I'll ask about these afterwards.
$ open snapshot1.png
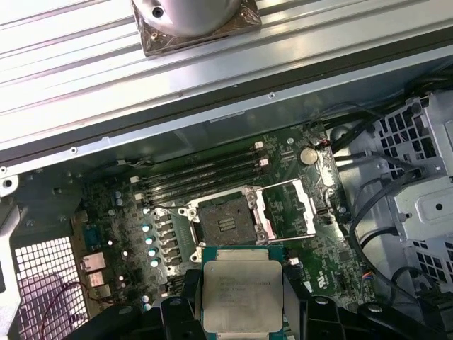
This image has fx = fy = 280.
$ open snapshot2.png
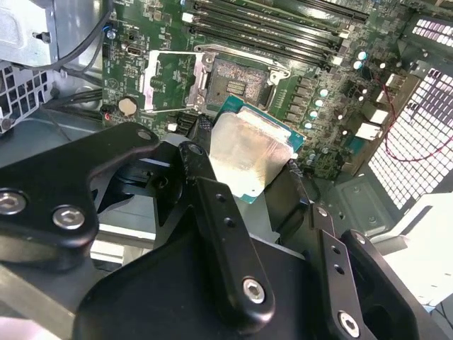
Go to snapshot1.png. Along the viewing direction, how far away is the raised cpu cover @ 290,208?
Approximately 0.329 meters.

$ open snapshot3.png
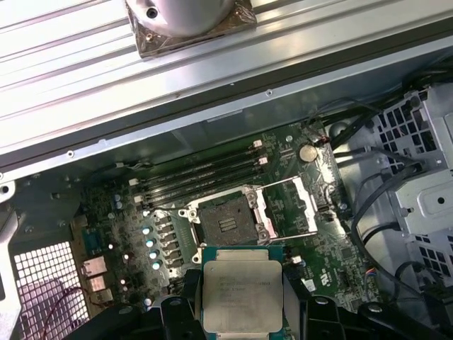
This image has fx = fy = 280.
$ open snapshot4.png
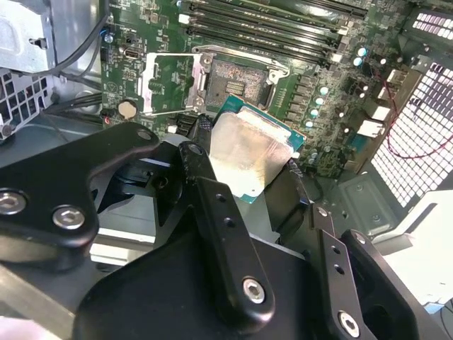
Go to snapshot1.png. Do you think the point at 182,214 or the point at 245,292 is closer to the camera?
The point at 245,292 is nearer.

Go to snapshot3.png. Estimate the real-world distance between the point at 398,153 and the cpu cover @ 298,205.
Somewhere around 0.125 meters.

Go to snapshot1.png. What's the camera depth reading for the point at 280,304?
Around 0.150 meters.

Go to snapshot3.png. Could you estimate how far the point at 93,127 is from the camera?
The point at 93,127 sits about 0.187 meters away.

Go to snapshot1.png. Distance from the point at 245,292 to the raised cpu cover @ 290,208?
0.192 meters

